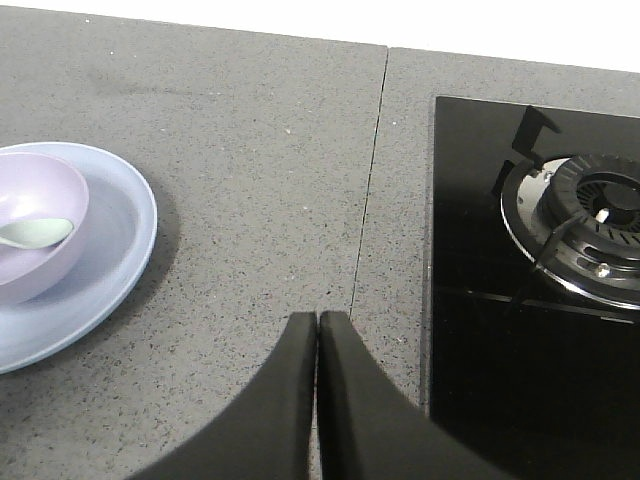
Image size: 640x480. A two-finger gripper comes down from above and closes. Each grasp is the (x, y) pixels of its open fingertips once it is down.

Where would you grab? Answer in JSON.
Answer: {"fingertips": [[504, 120], [569, 163]]}

